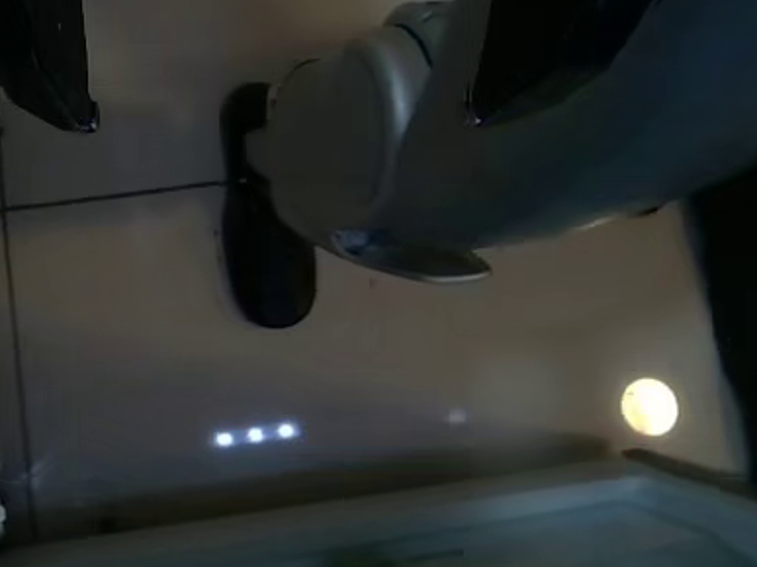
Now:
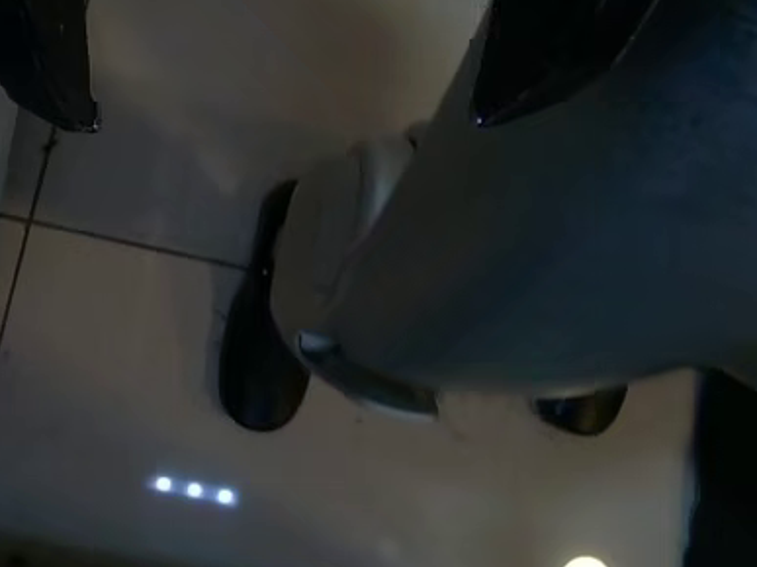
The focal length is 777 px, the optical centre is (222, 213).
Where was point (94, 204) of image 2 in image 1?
[61, 172]
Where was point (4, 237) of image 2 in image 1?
out of view
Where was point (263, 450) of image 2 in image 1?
[298, 345]
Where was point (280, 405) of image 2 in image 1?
[299, 297]
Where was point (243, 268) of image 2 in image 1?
[221, 183]
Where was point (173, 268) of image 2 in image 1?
[156, 207]
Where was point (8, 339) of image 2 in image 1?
[24, 326]
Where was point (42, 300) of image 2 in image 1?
[43, 278]
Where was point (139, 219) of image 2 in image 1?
[108, 172]
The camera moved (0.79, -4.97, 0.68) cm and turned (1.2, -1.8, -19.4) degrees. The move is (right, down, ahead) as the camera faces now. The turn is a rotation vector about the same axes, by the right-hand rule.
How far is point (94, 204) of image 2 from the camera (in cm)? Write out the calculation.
Same point in image 1: (61, 172)
Lens distortion: small
With the camera's turn undone = (61, 172) rotated by (-1.2, 1.8, 19.4) degrees = (106, 141)
Parallax in y = 141 - 204 = -63 px
Pixels from centre = 141 - 213 = -72 px
Depth = (focal length * move down - pixels from centre * move ahead) / parallax = (777 * (-4.97) - (-72) * 0.68) / (-63) = (-3861.69 - (-48.96)) / (-63) = -3812.73 / (-63) = 60.5 cm
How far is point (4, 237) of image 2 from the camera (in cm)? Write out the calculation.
Same point in image 1: out of view, so can't triangulate
Depth by eye ≈ 59.8 cm
